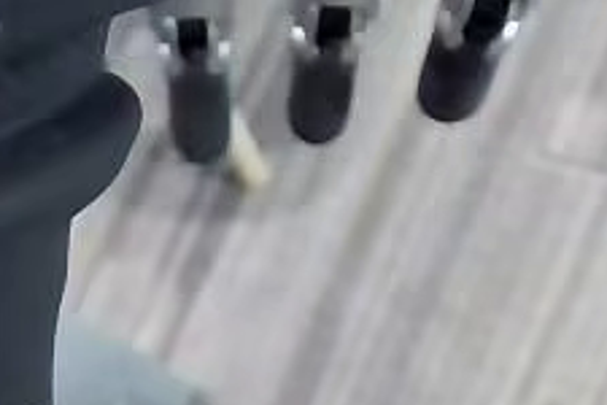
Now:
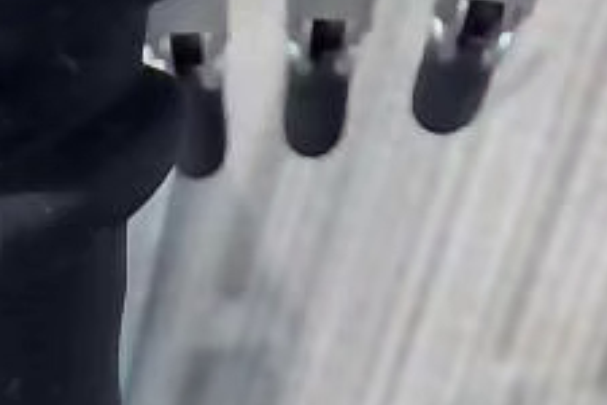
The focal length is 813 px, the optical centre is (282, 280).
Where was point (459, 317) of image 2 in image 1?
out of view
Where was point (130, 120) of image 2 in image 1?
on the gripper
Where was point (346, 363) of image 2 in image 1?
out of view
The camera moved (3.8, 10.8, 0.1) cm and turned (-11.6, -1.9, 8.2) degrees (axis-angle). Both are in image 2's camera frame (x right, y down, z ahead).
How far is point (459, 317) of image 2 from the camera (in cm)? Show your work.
Same point in image 1: out of view, so can't triangulate
Estimated depth ≈ 60.6 cm
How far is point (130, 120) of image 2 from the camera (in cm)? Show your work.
Same point in image 1: it moves with the camera, so can't triangulate
Estimated depth ≈ 6.9 cm
